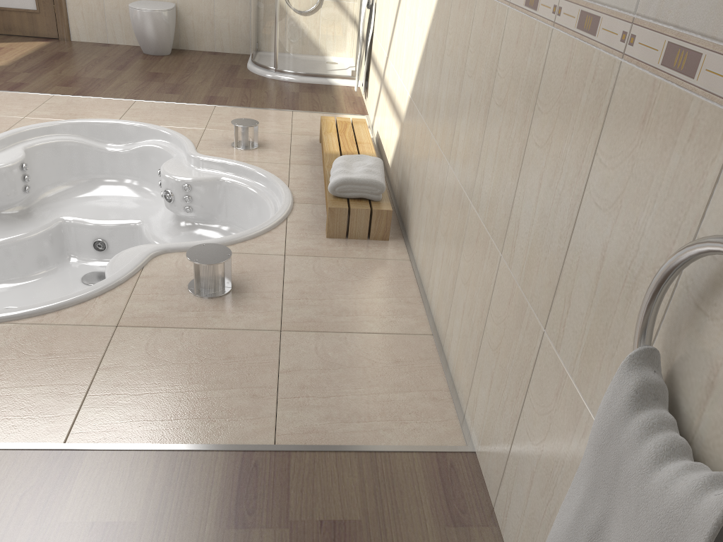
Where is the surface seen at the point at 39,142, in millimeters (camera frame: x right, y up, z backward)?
(-1729, 693, -3367)

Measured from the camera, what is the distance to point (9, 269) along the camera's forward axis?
317cm

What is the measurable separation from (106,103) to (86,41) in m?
1.92

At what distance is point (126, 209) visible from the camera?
3528 mm

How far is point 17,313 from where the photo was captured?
190 centimetres

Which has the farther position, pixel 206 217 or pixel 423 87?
pixel 206 217

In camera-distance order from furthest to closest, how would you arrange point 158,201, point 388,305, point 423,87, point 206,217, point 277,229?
point 158,201 > point 206,217 > point 277,229 > point 423,87 > point 388,305

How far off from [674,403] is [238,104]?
3786 millimetres

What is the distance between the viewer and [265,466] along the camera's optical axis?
1.49 m

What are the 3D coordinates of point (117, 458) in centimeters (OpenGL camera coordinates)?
(-57, -44, -147)

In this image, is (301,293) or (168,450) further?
(301,293)

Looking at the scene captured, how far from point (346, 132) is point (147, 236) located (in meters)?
1.19

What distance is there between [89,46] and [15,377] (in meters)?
4.38

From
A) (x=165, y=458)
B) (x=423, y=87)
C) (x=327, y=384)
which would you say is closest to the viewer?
(x=165, y=458)

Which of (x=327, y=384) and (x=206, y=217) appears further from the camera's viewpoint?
(x=206, y=217)

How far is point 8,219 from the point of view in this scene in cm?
323

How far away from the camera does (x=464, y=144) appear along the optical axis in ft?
5.95

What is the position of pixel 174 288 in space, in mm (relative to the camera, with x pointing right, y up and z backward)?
(-636, -61, -2131)

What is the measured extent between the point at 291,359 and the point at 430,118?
1.03m

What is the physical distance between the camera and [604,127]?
3.28 feet

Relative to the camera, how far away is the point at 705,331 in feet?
2.42

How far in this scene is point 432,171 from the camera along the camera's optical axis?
221cm

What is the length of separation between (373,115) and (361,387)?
255 cm
